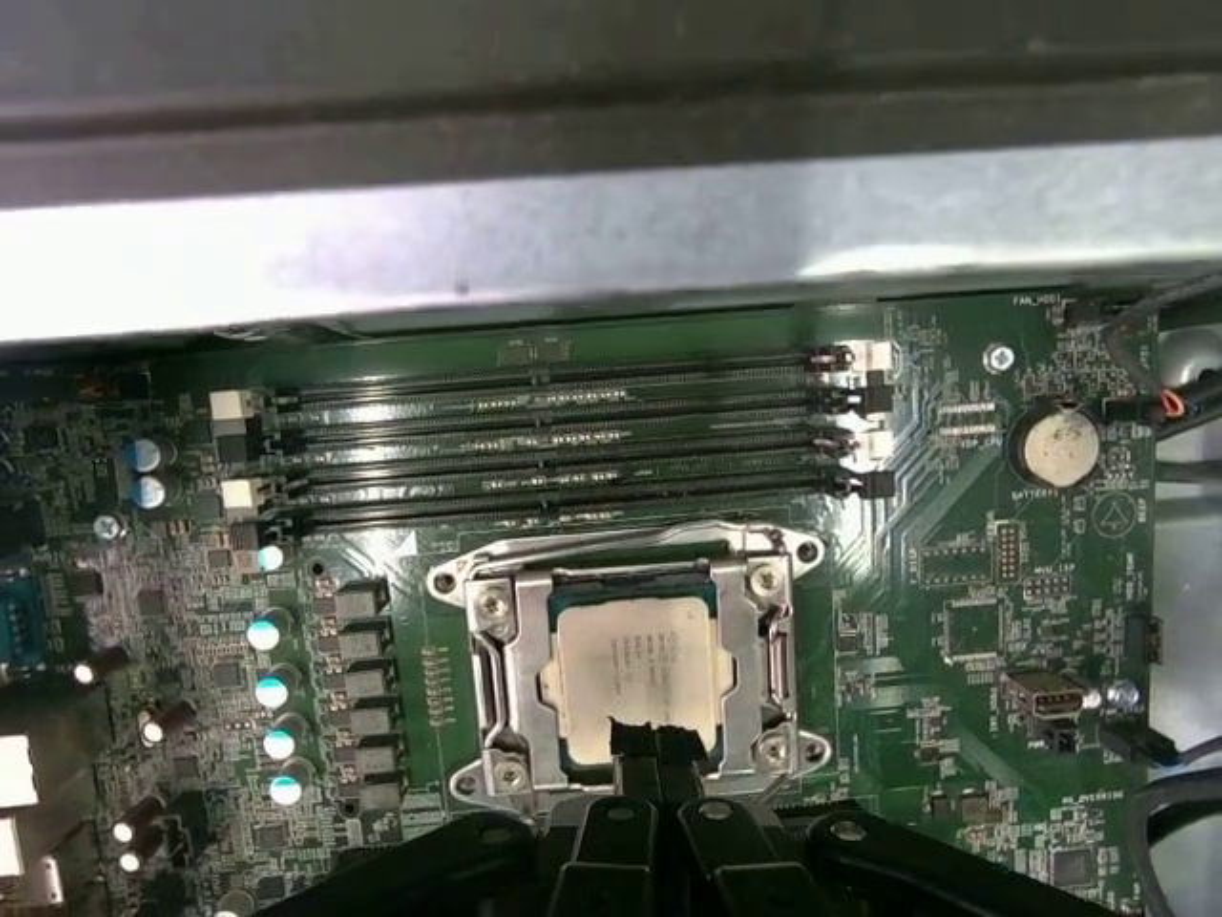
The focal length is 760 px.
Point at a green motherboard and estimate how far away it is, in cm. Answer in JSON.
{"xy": [218, 486], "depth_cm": 19.3}
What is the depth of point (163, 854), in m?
0.195
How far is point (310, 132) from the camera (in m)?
0.040
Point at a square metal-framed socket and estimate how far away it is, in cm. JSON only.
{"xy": [634, 625], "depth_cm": 19.4}
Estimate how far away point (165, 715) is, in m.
0.190
